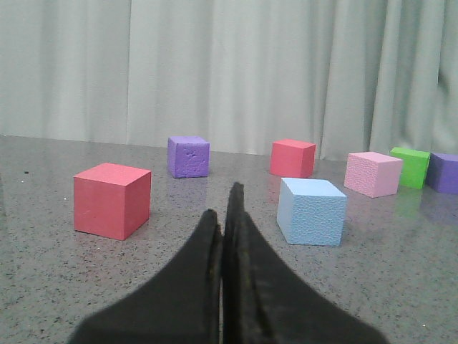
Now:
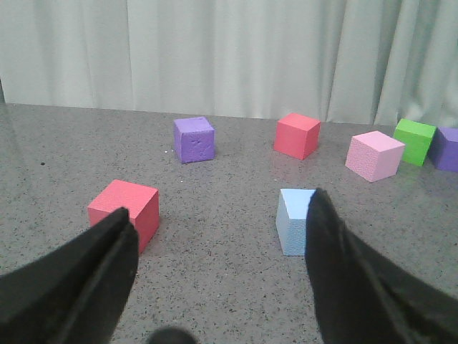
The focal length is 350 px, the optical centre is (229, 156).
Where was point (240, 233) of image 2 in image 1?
hidden
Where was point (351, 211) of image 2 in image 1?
[356, 216]
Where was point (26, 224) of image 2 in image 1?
[0, 212]
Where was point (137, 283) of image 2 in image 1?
[122, 259]
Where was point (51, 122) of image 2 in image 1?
[40, 147]
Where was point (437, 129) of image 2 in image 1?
[432, 154]
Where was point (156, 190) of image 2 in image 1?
[149, 171]
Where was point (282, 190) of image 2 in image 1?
[283, 179]
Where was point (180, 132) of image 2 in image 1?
[175, 144]
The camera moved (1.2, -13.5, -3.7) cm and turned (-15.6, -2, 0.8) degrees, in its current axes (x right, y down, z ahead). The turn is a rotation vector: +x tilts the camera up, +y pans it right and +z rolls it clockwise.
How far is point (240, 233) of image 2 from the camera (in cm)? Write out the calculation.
Same point in image 1: hidden, so can't triangulate
Depth by eye ≈ 46.8 cm
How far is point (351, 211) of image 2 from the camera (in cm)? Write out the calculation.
Same point in image 1: (356, 216)
Lens distortion: small
With the camera's turn undone = (356, 216) rotated by (15.6, 2, -0.8) degrees = (369, 118)
Shift in y = 118 - 211 = -93 px
Pixels from centre = 118 - 156 = -38 px
Depth = (focal length · move down - pixels from centre · move ahead) / shift = (350 · (-13.5) - (-38) · (-3.7)) / (-93) = (-4725 - 140.6) / (-93) = -4865.6 / (-93) = 52.3 cm
